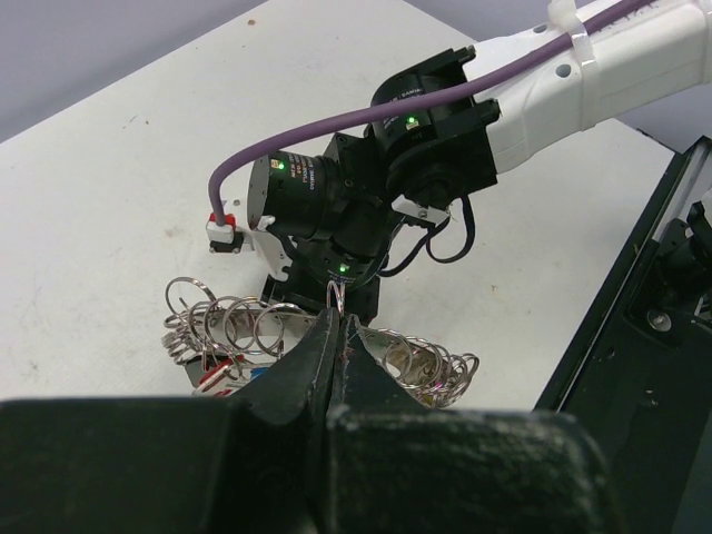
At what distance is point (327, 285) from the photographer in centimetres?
34.9

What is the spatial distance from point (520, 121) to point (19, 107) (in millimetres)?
635

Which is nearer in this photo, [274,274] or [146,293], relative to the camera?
[274,274]

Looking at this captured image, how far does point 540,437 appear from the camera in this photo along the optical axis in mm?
32

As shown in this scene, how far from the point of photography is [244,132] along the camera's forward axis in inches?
23.61

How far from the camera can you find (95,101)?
1.958ft

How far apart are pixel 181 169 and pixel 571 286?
513mm

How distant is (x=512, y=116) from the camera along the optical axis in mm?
231

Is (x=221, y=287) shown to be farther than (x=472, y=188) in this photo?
Yes

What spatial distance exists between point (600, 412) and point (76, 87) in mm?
782

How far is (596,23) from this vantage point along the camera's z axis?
219 mm

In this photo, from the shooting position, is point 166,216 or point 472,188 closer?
point 472,188

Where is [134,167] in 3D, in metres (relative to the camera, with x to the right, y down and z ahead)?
(-0.279, -0.133, 0.551)

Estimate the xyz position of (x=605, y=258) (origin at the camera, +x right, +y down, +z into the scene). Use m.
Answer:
(0.331, -0.018, 0.570)

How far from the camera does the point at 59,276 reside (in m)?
0.470

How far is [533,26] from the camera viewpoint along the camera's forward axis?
0.743 meters

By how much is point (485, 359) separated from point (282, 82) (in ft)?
1.612

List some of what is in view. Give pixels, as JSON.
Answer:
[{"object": "keyring", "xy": [392, 359]}]
